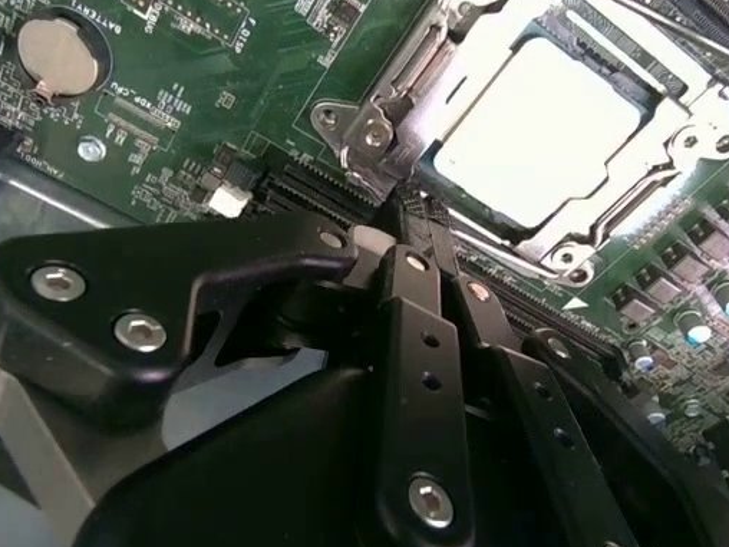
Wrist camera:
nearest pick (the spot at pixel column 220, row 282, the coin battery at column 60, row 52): spot at pixel column 220, row 282
